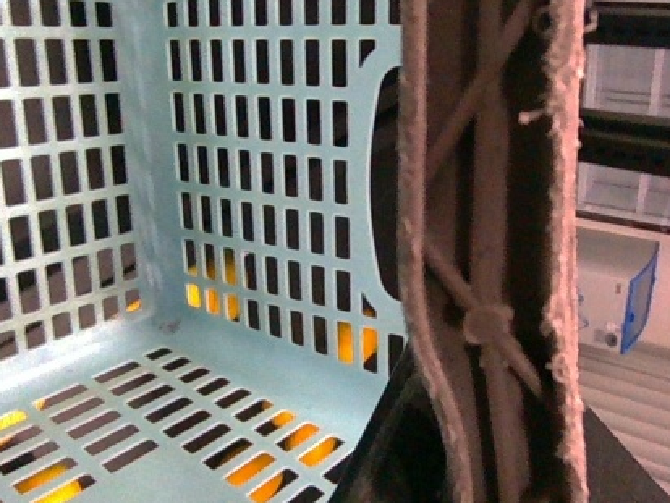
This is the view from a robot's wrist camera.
The camera sees the point at [298, 13] at a depth of 294 millimetres.
The real-world distance between the point at [318, 241] and the point at [267, 128] is approximately 62 millimetres.
The picture puts the point at [259, 34] at a depth of 312 millimetres.
In camera coordinates, the point at [267, 128] has a depth of 325 millimetres.
Straight-line distance, the point at [259, 34] to the point at [167, 453]: 201 millimetres.
The depth of the point at [318, 241] is 325 millimetres.
A string stretched from the point at [91, 398] to the point at [29, 359] would measure 38 millimetres.
